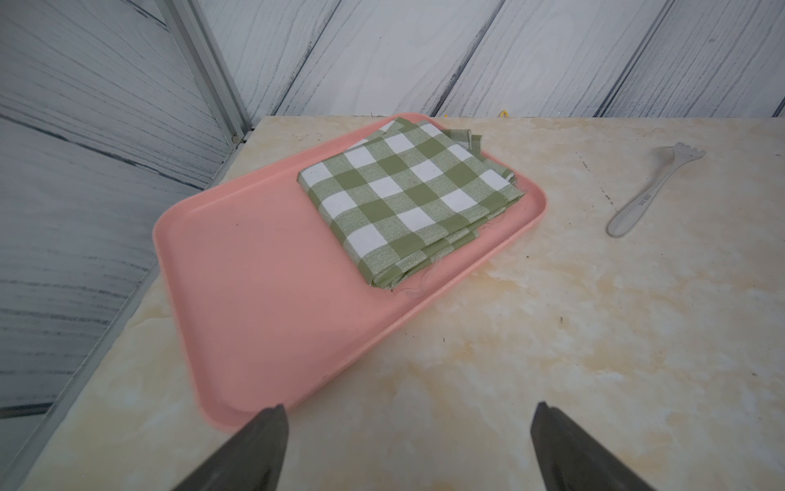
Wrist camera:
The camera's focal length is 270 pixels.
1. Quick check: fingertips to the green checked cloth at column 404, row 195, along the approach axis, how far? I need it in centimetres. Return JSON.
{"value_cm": 18.8}
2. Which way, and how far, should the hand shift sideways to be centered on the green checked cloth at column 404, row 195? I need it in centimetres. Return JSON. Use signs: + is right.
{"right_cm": 0.3}
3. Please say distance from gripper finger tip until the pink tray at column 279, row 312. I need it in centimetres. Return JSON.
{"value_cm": 13.8}
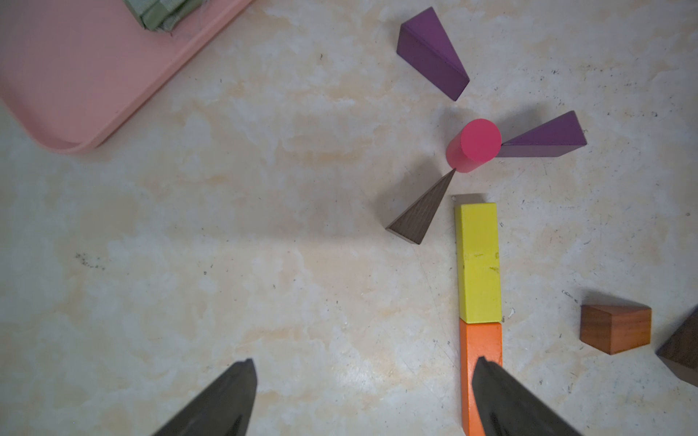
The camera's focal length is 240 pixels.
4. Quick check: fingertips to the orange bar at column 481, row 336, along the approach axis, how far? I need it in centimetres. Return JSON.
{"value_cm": 7.4}
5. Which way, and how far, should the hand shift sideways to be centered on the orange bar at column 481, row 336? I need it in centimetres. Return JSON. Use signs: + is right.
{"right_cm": 9.7}
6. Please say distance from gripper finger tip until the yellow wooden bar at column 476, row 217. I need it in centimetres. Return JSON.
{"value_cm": 14.7}
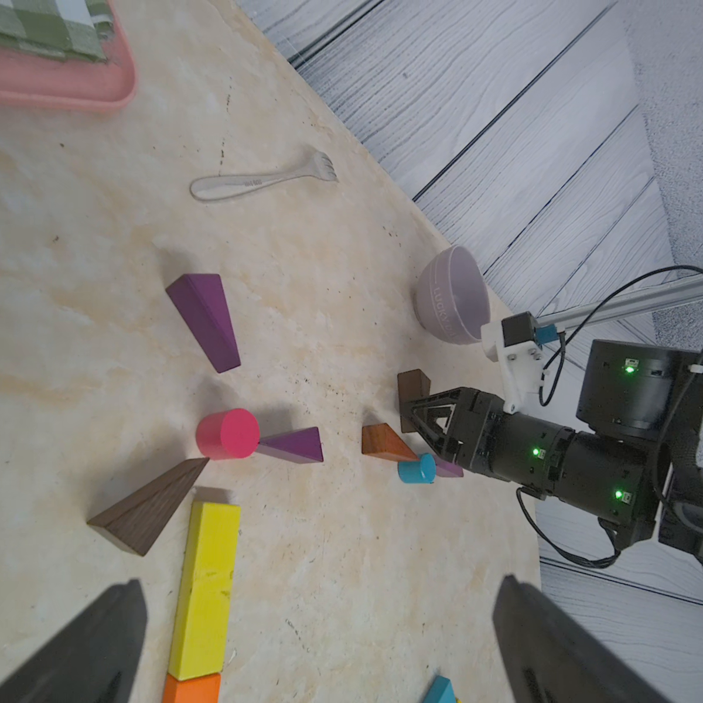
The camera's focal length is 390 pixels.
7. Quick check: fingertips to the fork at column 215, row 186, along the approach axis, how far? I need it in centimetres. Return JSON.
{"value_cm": 27.1}
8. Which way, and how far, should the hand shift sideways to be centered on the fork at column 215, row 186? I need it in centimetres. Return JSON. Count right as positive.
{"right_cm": -7.2}
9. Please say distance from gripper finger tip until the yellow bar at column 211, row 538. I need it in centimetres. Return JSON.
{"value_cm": 16.4}
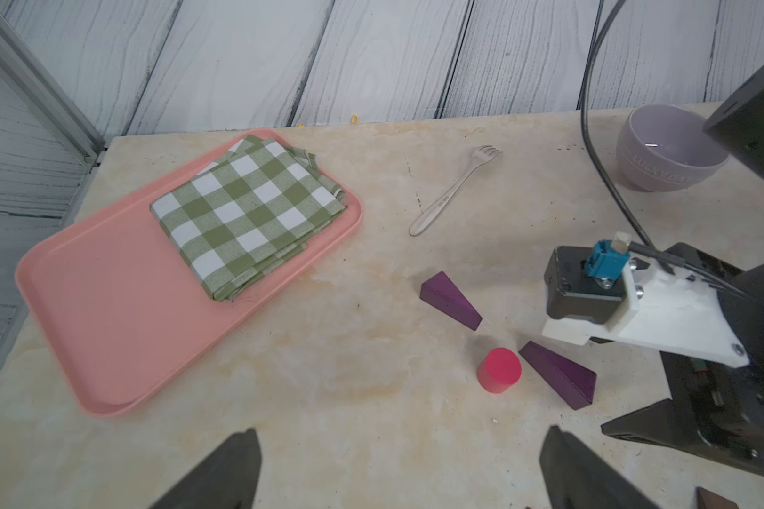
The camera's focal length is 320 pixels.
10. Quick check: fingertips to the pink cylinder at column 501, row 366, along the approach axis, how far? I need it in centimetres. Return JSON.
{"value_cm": 13.5}
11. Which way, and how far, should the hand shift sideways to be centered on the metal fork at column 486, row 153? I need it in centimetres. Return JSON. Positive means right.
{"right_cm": 12.7}
